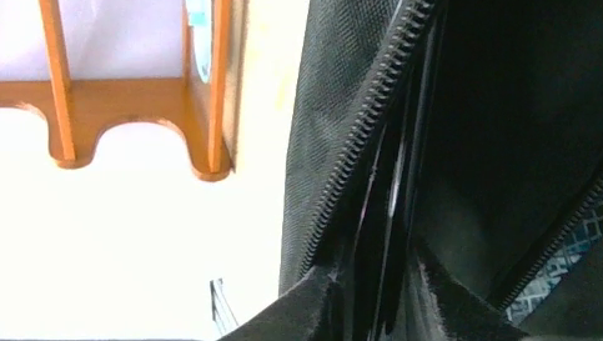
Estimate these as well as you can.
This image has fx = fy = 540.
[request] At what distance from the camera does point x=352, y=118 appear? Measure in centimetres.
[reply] 11.7 centimetres.
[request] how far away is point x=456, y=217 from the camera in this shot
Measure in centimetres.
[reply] 15.2 centimetres.
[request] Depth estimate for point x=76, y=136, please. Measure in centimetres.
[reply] 61.5 centimetres.
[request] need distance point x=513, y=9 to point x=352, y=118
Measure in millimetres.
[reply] 46 millimetres.
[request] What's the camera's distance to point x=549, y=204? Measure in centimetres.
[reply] 13.4 centimetres.
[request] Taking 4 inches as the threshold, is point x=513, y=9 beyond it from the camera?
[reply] Yes.
